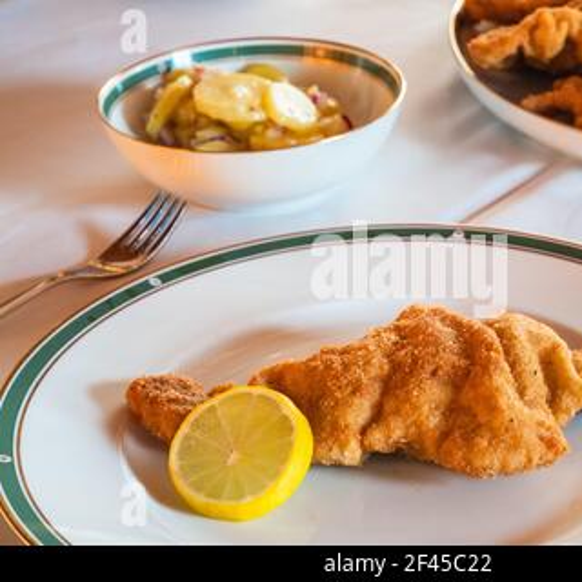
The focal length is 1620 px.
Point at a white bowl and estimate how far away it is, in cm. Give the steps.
Position in the image: (257, 168)
Edge pixels: (111, 139), (399, 106)
Span in the image = sqrt((399 - 111)**2 + (139 - 106)**2) = 290 px
Actual span ~ 12.7 cm
Distance = focal length * actual span / span in the image = 1620 * 12.7 / 290 = 70.9 cm
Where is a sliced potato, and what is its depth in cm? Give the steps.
Position in the image: (231, 97)
Edge pixels: (193, 90), (260, 102)
Span in the image = sqrt((260 - 193)**2 + (102 - 90)**2) = 68 px
Actual span ~ 3.1 cm
Distance = focal length * actual span / span in the image = 1620 * 3.1 / 68 = 73.9 cm
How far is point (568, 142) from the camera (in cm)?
73.5
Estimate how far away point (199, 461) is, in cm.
56.1
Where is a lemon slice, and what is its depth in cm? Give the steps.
Position in the image: (240, 453)
Edge pixels: (177, 490), (302, 415)
Span in the image = sqrt((302 - 177)**2 + (490 - 415)**2) = 146 px
Actual span ~ 5.1 cm
Distance = focal length * actual span / span in the image = 1620 * 5.1 / 146 = 56.6 cm
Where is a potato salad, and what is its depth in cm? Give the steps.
Position in the image: (240, 111)
Edge pixels: (151, 108), (348, 119)
Span in the image = sqrt((348 - 151)**2 + (119 - 108)**2) = 197 px
Actual span ~ 8.9 cm
Distance = focal length * actual span / span in the image = 1620 * 8.9 / 197 = 73.2 cm
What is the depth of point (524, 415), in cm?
56.8
